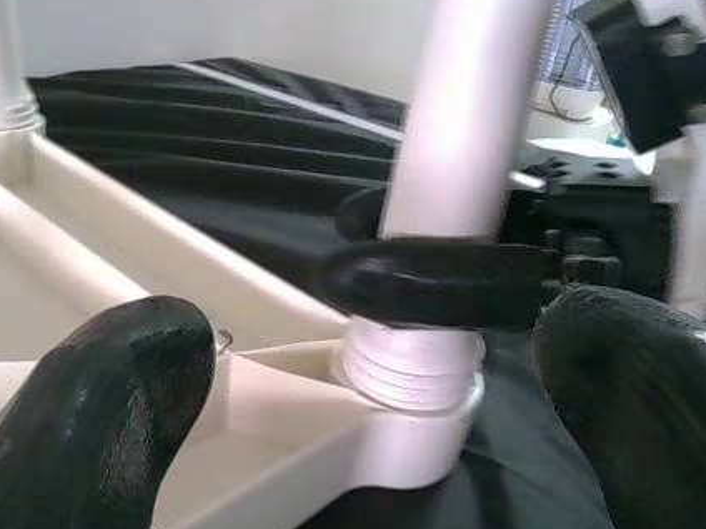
### The surface at (x=650, y=123) or the surface at (x=395, y=494): which one is farther away from the camera?
A) the surface at (x=650, y=123) B) the surface at (x=395, y=494)
B

### Depth-wise, the leg near (x=480, y=80) or the surface at (x=24, y=440): which comes first?
A) the leg near (x=480, y=80) B) the surface at (x=24, y=440)
B

### Quick one: depth of the surface at (x=696, y=400)?
A) 127 mm B) 68 mm
B

### In terms of distance from the camera, does the surface at (x=79, y=466) exceed the surface at (x=603, y=168)?
A) Yes B) No
B

### How far off is the surface at (x=443, y=65) from whoever took this picture?
A) 50 mm B) 25 mm C) 208 mm D) 102 mm
C

### Between the surface at (x=650, y=123) and the leg near (x=480, y=80), how far is it?
A) 87 mm B) 159 mm C) 48 mm
C

